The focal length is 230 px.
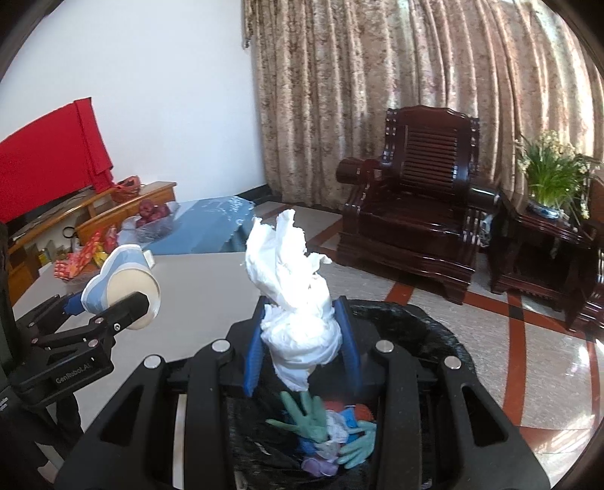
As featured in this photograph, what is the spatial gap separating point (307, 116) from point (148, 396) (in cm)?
226.9

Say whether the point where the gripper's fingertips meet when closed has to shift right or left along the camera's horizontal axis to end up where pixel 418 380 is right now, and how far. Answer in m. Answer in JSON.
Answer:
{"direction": "right", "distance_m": 0.038}

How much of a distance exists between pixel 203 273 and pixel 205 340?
222 mm

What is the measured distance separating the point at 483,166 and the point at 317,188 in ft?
5.08

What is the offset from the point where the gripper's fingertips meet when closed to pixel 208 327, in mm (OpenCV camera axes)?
(-176, 112, 254)

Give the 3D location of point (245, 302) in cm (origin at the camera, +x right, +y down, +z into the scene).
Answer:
(-11.5, 11.0, 44.1)

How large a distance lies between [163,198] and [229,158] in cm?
107.1

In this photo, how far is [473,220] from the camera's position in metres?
0.86

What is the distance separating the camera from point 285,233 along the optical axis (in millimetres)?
127

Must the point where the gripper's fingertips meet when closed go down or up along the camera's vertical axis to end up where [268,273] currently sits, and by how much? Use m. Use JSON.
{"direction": "up", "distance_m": 0.023}

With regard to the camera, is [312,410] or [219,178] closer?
[312,410]

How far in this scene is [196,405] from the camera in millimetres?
49

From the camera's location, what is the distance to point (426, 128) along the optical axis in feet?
4.25

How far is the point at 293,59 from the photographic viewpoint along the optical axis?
5.666ft

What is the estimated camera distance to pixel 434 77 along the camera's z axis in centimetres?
112.5

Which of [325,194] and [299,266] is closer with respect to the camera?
[299,266]

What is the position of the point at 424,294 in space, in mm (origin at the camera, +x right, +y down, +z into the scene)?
(637, 249, 1086)

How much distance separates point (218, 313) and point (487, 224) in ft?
5.75

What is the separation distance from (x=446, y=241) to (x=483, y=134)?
0.98 m

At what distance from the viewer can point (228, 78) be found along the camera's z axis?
1.89 m

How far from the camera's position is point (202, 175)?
2.07m

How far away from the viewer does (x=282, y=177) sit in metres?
2.42

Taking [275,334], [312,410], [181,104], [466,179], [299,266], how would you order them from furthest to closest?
1. [181,104]
2. [466,179]
3. [312,410]
4. [299,266]
5. [275,334]

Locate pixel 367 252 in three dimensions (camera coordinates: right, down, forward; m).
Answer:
(0.354, 0.031, 1.243)

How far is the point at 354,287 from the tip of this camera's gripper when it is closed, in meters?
1.12

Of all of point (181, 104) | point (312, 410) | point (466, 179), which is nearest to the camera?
point (312, 410)
